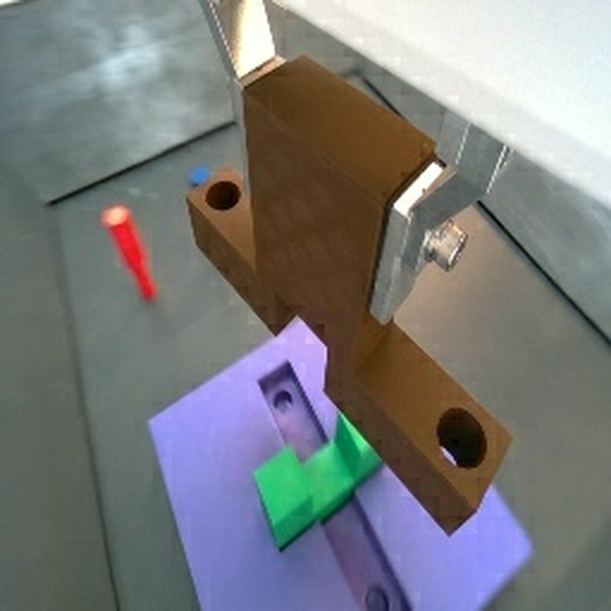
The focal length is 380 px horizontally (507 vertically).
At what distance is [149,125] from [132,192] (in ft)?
0.283

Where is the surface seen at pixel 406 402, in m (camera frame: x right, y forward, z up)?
(0.049, 0.167, -0.032)

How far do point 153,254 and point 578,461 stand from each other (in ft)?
1.684

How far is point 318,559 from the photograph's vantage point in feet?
0.920

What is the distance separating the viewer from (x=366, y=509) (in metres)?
0.297

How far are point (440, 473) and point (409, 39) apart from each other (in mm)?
127

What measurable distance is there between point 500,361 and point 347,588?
0.852 ft

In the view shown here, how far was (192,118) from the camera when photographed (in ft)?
1.953

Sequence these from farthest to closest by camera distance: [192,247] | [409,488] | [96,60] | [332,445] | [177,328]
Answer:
[96,60], [192,247], [177,328], [332,445], [409,488]

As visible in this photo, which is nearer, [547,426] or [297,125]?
[297,125]

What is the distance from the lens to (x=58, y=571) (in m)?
0.294

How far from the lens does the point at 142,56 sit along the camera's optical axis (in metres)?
0.558

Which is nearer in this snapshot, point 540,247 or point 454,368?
point 454,368

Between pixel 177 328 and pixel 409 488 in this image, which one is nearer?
pixel 409 488

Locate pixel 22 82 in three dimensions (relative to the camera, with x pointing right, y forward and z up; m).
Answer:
(-0.378, 0.508, 0.232)

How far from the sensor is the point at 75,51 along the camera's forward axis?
525 millimetres

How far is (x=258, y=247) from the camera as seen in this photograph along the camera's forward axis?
18.4 centimetres

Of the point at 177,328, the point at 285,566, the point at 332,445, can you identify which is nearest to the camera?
the point at 285,566

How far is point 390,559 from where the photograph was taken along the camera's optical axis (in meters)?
0.279

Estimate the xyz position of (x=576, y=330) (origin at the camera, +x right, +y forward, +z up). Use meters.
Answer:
(0.322, 0.428, -0.019)

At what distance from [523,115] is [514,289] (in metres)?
0.456

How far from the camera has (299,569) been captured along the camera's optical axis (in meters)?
0.277

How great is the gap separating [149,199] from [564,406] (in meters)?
0.558
